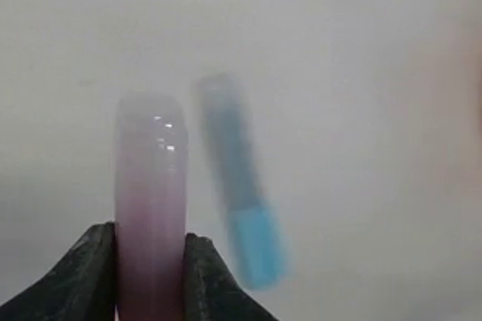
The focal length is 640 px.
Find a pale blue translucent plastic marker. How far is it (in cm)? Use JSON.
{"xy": [260, 258], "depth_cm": 33.5}
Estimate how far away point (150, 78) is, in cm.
30.2
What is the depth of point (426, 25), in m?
0.418
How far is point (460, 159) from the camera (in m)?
0.436
